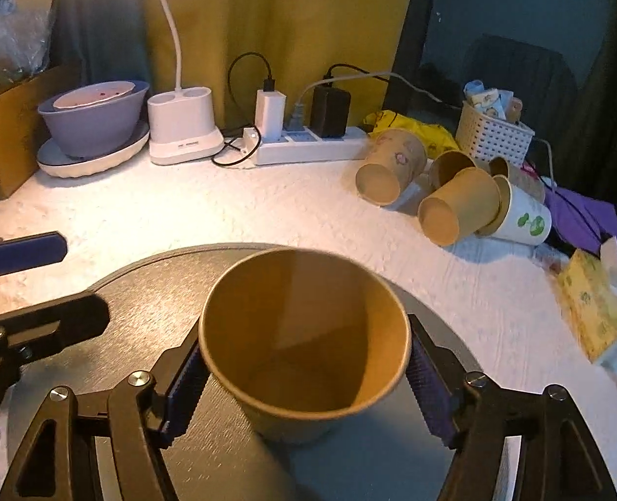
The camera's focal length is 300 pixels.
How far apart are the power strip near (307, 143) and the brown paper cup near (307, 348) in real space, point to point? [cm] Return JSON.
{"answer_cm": 29.1}
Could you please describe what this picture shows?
A gripper's jaws are around a brown paper cup above a round grey surface on a white table, with more cups, a power strip, a bowl and a basket towards the back.
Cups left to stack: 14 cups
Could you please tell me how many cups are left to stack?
There are 14 cups left to stack.
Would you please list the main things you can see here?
Paper cups, gripper jaws, round grey surface, power strip, cables, bowl, white basket, yellow curtain
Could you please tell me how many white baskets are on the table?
One white basket
